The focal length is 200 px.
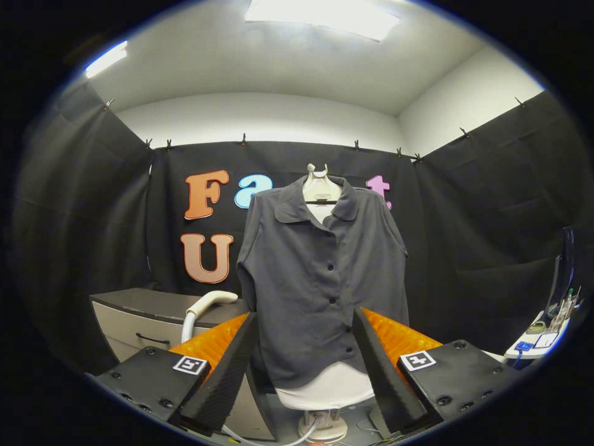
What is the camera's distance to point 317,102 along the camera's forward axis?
212.0cm

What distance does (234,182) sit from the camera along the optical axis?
3.732 feet

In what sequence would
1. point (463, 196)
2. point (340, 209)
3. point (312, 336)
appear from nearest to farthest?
point (312, 336) → point (340, 209) → point (463, 196)

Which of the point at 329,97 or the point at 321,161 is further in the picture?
the point at 329,97

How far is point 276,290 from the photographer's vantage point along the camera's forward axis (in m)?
0.450

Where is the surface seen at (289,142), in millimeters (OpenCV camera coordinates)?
(-56, -617, 1263)

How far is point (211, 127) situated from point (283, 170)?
120.7 centimetres

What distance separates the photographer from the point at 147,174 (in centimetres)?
104.7

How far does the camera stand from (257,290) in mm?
427

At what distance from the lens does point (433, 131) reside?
5.561ft

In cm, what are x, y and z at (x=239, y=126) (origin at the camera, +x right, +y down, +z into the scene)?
(-59.8, -113.4, 180.2)

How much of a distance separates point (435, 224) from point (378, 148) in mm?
779

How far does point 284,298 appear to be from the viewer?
44.5 cm

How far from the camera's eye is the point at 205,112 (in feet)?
5.766

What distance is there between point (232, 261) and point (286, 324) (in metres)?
0.698

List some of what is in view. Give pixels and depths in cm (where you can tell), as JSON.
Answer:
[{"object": "white mannequin torso", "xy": [320, 189], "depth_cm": 57.2}, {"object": "low grey cabinet", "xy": [143, 322]}, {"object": "grey button shirt", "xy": [320, 279], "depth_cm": 46.6}]

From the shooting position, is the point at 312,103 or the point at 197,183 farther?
the point at 312,103

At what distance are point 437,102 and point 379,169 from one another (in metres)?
1.597
